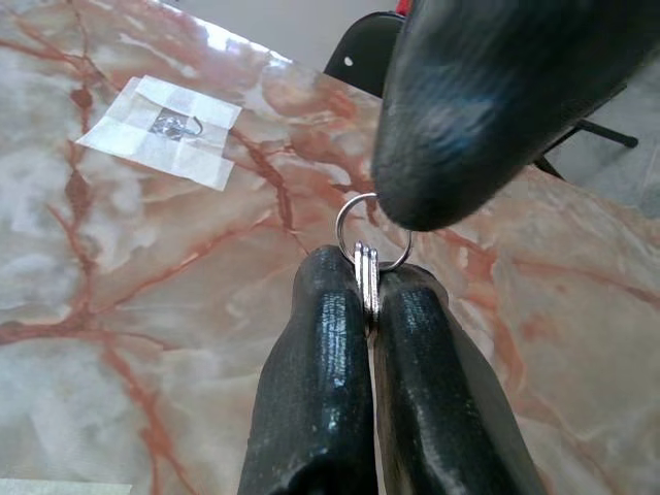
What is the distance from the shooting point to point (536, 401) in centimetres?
32.1

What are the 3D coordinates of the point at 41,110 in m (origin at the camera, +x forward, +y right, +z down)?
(0.304, -0.215, -0.098)

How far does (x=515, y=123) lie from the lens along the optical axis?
0.208 feet

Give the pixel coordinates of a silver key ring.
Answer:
(366, 271)

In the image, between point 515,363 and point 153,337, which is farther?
point 515,363

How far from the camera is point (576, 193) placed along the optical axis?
517 millimetres

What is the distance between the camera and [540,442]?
0.302 metres

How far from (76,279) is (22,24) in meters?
0.248

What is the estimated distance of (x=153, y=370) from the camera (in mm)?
237

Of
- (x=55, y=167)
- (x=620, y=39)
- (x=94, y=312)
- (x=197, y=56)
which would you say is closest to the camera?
(x=620, y=39)

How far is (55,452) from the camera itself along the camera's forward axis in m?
0.202

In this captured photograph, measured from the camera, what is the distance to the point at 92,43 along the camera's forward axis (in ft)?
1.179

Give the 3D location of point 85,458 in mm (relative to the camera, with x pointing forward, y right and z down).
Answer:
(205, -124, 108)

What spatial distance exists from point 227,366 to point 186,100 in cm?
23.8

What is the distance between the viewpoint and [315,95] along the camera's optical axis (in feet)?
1.414

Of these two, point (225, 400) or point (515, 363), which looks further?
point (515, 363)

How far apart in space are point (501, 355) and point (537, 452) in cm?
7.2

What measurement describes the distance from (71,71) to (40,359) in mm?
239
